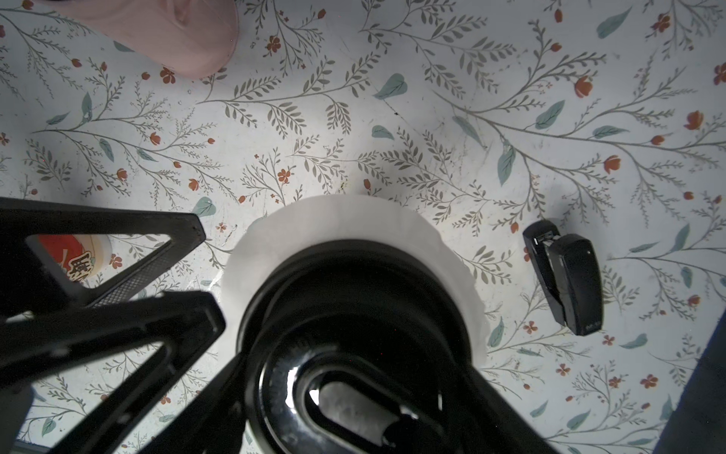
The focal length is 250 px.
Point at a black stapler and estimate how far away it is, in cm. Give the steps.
Location: (566, 275)
Opposite edges: (541, 286), (597, 264)
Apparent span = sqrt((597 - 541)^2 + (286 - 264)^2) = 60 px
True span: about 5.5 cm
Distance from the camera = focal length * true span / apparent span = 250 * 5.5 / 60 = 22.9 cm
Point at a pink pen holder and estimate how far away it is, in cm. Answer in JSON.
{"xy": [188, 34], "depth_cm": 19.0}
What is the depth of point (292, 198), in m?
0.270
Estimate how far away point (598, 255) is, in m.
0.264
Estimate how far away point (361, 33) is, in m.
0.239
